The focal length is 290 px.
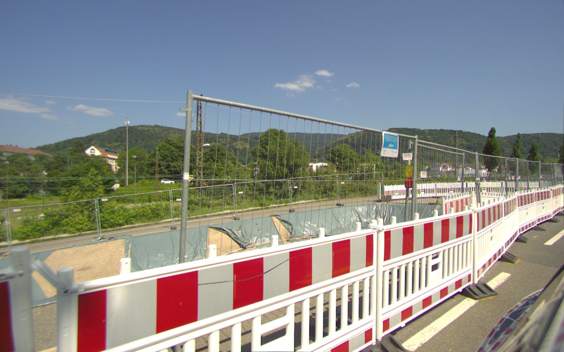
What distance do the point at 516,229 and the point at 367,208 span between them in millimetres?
12204

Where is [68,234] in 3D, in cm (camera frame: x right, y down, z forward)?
(-1249, 355, 1738)

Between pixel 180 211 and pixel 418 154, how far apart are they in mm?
18882

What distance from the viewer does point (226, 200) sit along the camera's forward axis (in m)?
23.0

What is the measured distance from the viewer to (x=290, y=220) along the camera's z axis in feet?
53.5

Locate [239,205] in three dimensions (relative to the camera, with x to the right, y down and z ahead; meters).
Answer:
(-2.99, 2.42, 22.53)

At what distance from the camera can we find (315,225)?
53.5 ft

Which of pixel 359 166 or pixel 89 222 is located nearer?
pixel 89 222

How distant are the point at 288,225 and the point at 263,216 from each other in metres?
1.52

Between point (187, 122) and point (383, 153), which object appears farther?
point (383, 153)

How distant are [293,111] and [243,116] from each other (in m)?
0.55

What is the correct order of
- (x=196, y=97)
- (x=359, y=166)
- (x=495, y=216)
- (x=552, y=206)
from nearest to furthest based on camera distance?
(x=196, y=97) → (x=495, y=216) → (x=552, y=206) → (x=359, y=166)

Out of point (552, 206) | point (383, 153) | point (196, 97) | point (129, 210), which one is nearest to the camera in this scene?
point (196, 97)

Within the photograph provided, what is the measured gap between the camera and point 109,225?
1841 centimetres

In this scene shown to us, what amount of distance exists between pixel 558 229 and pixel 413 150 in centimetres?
676

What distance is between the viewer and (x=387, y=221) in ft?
57.4

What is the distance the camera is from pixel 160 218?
19538mm

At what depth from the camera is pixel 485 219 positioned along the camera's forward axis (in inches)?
175

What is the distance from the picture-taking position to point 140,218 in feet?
65.6

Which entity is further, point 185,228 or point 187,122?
point 185,228

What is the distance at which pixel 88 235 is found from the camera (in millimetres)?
16655

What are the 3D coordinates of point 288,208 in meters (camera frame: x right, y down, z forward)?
(0.61, 2.12, 17.84)

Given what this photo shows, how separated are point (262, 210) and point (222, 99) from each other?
17.9 metres
